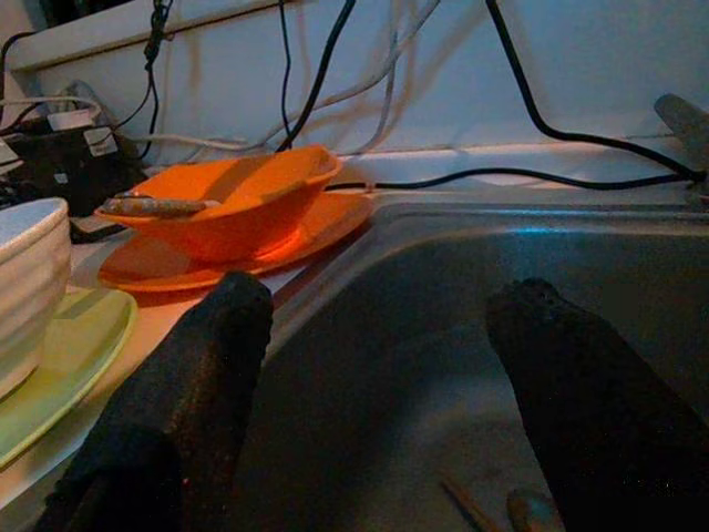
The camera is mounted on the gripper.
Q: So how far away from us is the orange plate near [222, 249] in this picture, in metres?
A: The depth is 0.322 m.
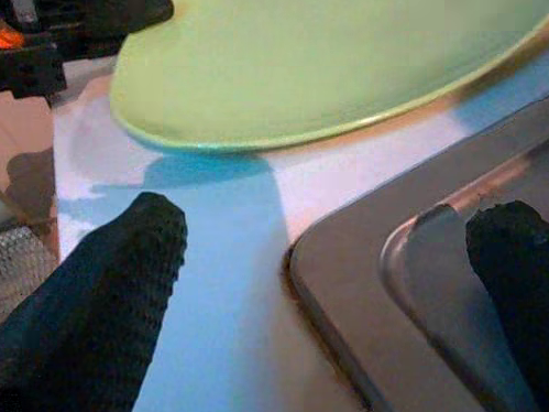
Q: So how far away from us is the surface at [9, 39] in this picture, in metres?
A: The depth is 0.220 m.
